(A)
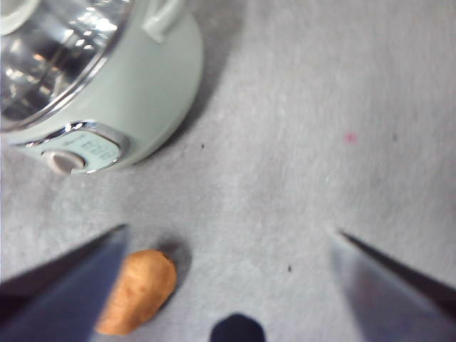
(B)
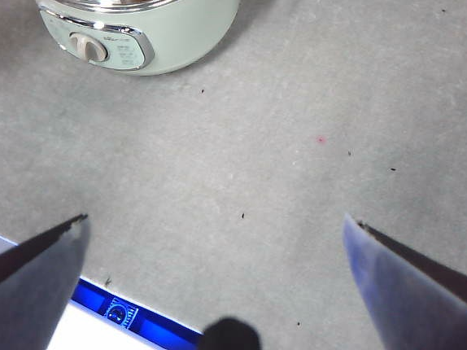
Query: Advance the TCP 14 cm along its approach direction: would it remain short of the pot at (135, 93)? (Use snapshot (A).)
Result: Yes.
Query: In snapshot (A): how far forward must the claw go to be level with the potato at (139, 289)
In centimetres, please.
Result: 12 cm.
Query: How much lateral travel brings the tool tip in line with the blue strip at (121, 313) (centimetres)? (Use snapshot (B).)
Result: 11 cm to the left.
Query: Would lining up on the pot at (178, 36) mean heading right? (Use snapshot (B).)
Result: No.
